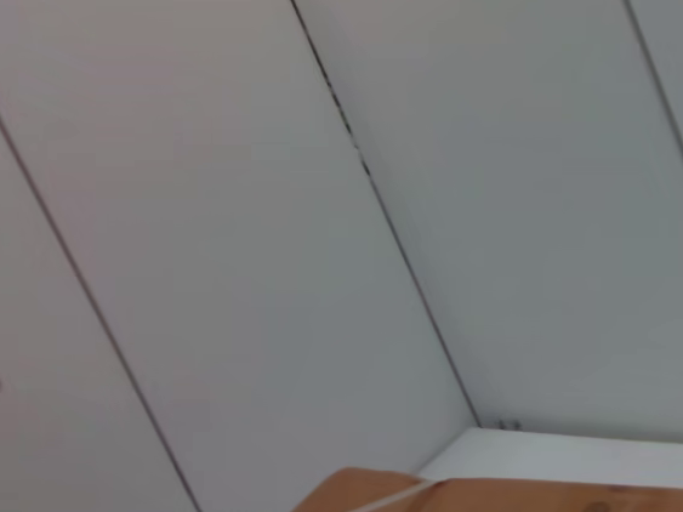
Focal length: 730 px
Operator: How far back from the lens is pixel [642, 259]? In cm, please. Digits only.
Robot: 72.7
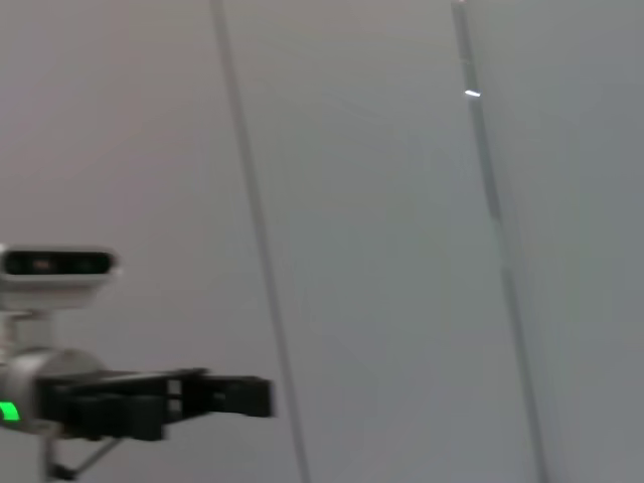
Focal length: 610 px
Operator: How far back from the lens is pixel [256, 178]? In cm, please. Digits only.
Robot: 75.9
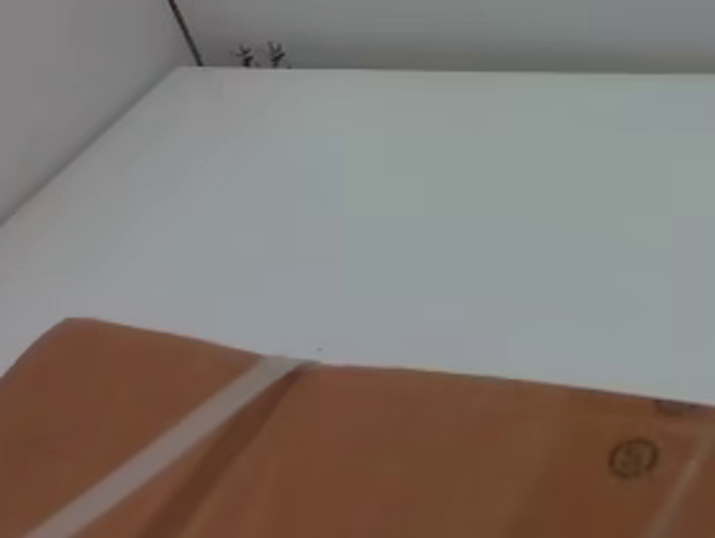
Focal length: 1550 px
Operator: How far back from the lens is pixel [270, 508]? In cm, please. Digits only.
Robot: 59.3
